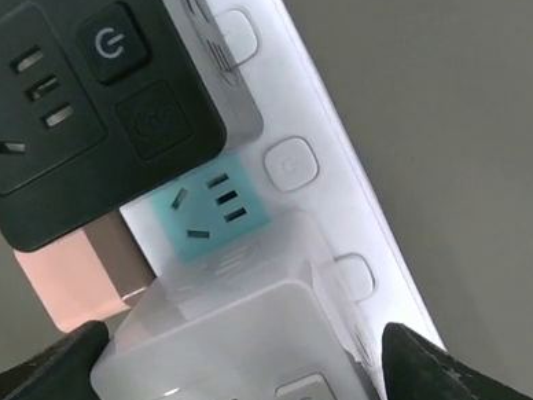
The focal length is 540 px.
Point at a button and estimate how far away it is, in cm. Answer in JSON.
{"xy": [111, 41], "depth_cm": 11.2}
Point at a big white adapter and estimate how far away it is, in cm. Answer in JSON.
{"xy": [232, 380], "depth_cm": 12.2}
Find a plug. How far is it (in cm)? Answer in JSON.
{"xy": [72, 66], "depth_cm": 11.4}
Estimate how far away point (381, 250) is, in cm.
17.8
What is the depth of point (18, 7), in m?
0.111
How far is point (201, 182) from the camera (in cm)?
17.5
